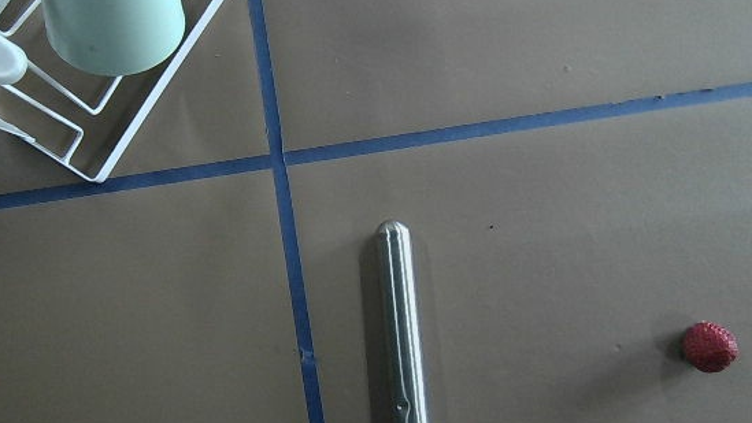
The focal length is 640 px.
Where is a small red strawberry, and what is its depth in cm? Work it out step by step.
Position in the image: (707, 344)
Opposite edges: (691, 364), (725, 330)
Size in pixels = √((725 − 691)² + (364 − 330)²) = 48 px
Actual size ≈ 3.0 cm
Distance from the camera = focal length × actual size ÷ size in pixels = 640 × 3.0 ÷ 48 = 40.0 cm
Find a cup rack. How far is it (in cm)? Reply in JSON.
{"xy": [71, 114], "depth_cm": 43.4}
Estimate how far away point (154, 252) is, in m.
0.429
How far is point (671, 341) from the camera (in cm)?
42.2
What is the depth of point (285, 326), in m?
0.425
